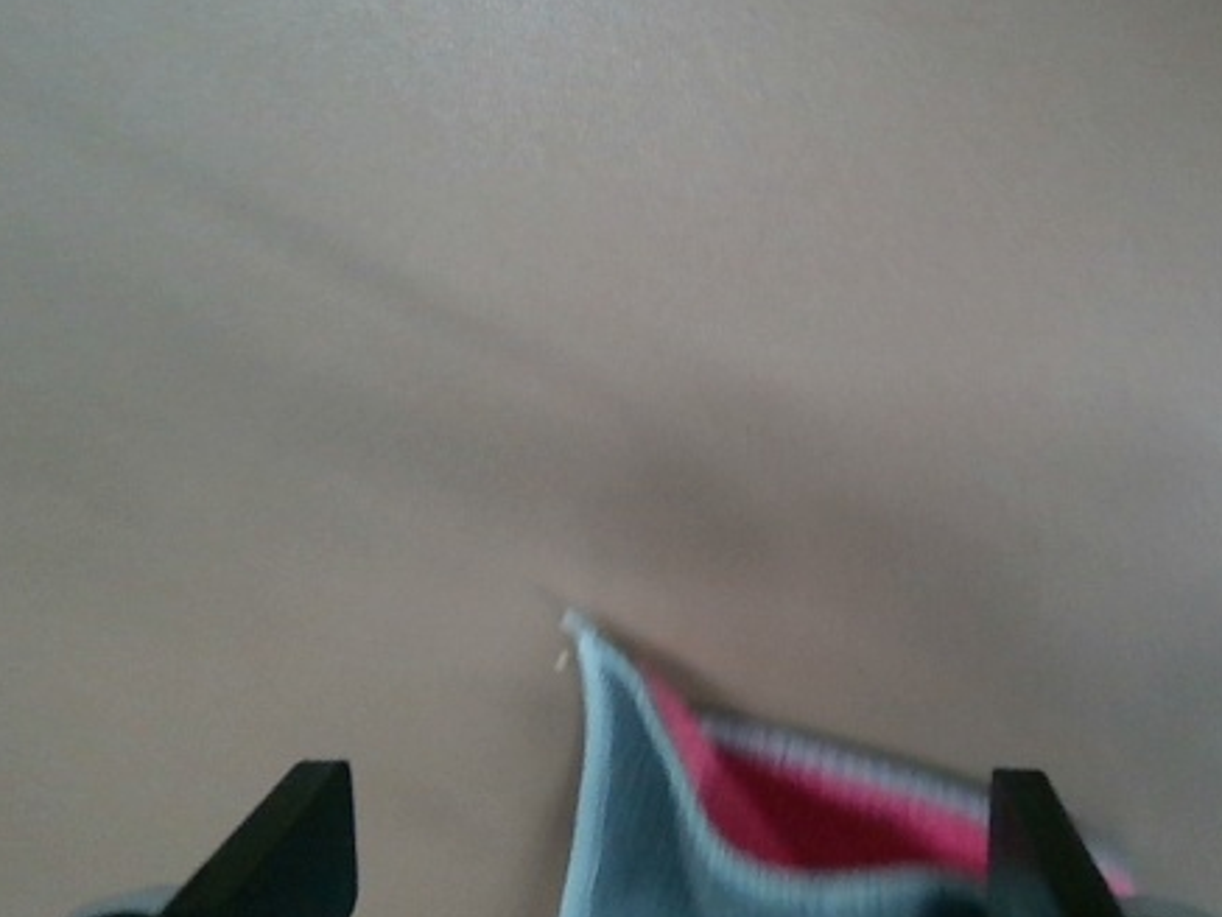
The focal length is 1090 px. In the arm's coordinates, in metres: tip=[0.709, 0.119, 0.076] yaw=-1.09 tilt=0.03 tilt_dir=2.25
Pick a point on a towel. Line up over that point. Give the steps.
Towel: at (775, 910)
Spot straight below the gripper: (713, 616)
Error right in the image ~ 0.013 m
Error up in the image ~ -0.060 m
Image right, in the arm's axes = (cos(yaw), sin(yaw)) = (cos(-1.09), sin(-1.09)) = (0.462, -0.887)
Image up, in the arm's axes = (-sin(yaw), cos(yaw)) = (0.887, 0.462)
Move = error right * image right + error up * image up = 0.013 * (0.462, -0.887) + (-0.060) * (0.887, 0.462) = (-0.047, -0.039) m
New position = tip + move = (0.709, 0.119) + (-0.047, -0.039) = (0.662, 0.080) m
Distance to move = sqrt((-0.047)**2 + (-0.039)**2) = 0.061 m
Lined up to begin with (within 0.02 m)? 0.061 >= 0.02, so no
